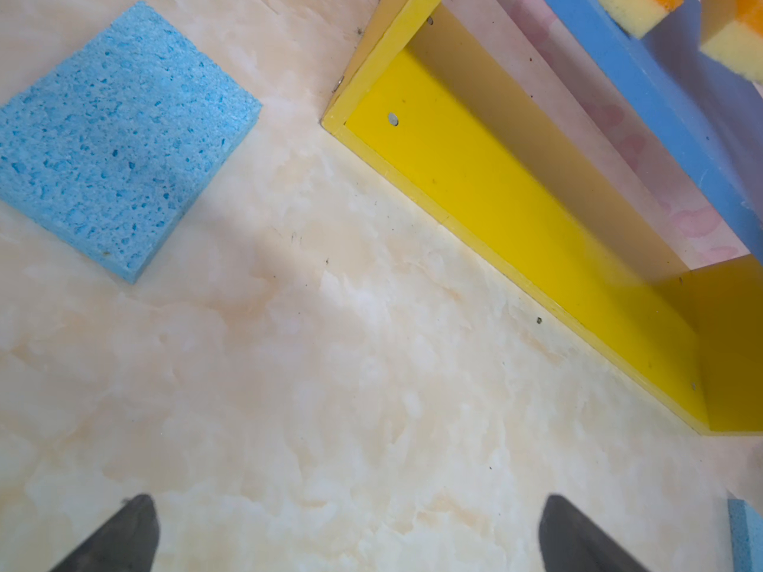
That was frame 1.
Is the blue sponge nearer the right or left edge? Left
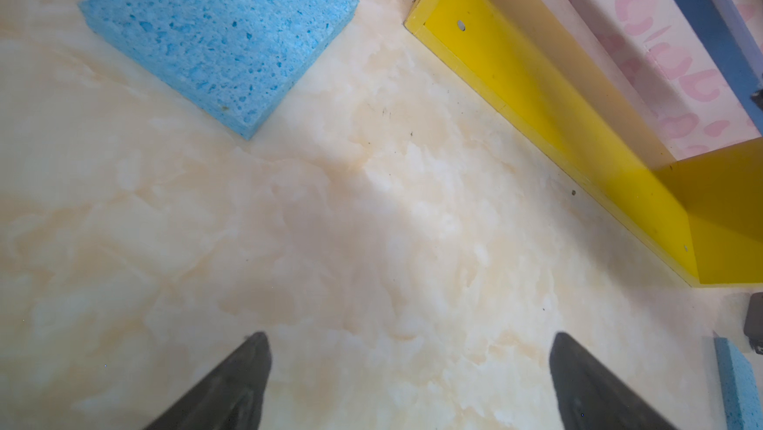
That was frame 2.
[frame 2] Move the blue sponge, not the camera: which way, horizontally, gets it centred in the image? Right
